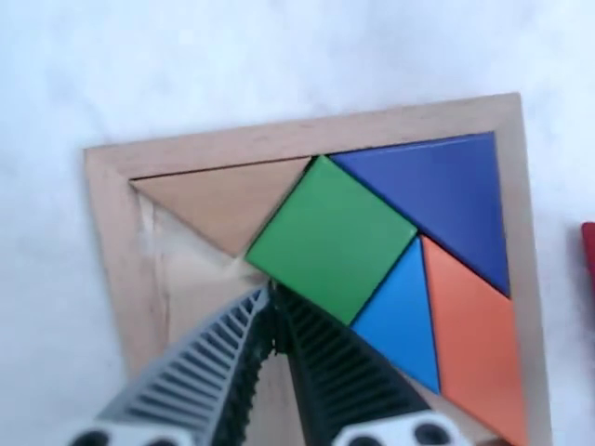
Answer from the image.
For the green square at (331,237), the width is four centimetres.
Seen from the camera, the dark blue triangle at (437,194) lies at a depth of twelve centimetres.
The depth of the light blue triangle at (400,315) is twelve centimetres.
